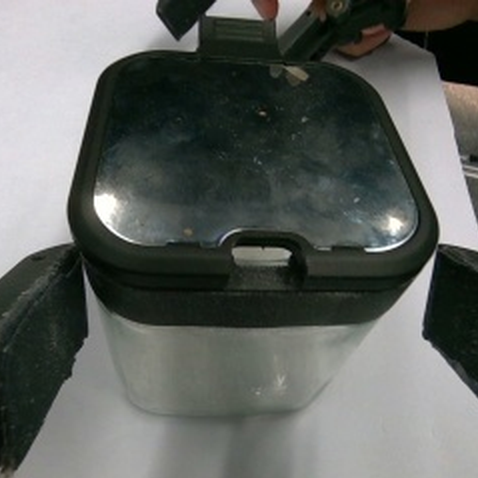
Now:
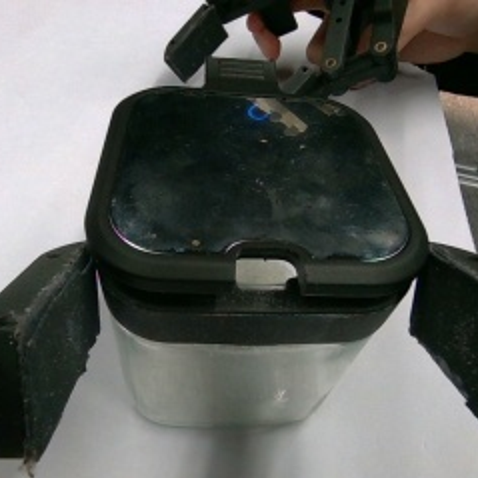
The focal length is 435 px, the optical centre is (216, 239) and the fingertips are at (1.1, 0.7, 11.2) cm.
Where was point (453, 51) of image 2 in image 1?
[455, 17]
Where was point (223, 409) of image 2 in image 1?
[218, 395]
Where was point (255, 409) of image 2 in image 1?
[253, 395]
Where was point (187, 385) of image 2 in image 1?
[180, 370]
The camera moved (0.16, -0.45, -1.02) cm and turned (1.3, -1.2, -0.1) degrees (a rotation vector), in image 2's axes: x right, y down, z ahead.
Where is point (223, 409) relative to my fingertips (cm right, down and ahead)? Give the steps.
In image 1: (218, 395)
Lens distortion: small
Without the rotation = (218, 395) rotated by (-1.3, 1.2, 0.1) degrees = (227, 406)
Shift in x = 227 − 223 = 4 px, too small to triangulate
Estimated depth ≈ 12.6 cm
Right of the camera = (x − centre x) × depth / focal length = (223 − 216) × 12.6 / 435 = 0.2 cm
Down from the camera = (y − centre y) × depth / focal length = (409 − 239) × 12.6 / 435 = 4.9 cm
From the fingertips = (right, down, depth) − fingertips = (0.2, 4.9, 12.6) − (1.1, 0.7, 11.2) = (-0.9, 4.2, 1.4) cm
Is that point where the fingertips would close? no
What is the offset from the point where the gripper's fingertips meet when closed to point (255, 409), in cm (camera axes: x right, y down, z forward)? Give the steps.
In image 1: (253, 395)
Lens distortion: small
Without the rotation = (253, 395) rotated by (-1.3, 1.2, 0.1) degrees = (262, 407)
Shift in x = 262 − 255 = 7 px, too small to triangulate
Estimated depth ≈ 13.6 cm
Right of the camera = (x − centre x) × depth / focal length = (255 − 216) × 13.6 / 435 = 1.2 cm
Down from the camera = (y − centre y) × depth / focal length = (409 − 239) × 13.6 / 435 = 5.3 cm
From the fingertips = (right, down, depth) − fingertips = (1.2, 5.3, 13.6) − (1.1, 0.7, 11.2) = (0.1, 4.6, 2.4) cm
Is that point where the fingertips would close? no
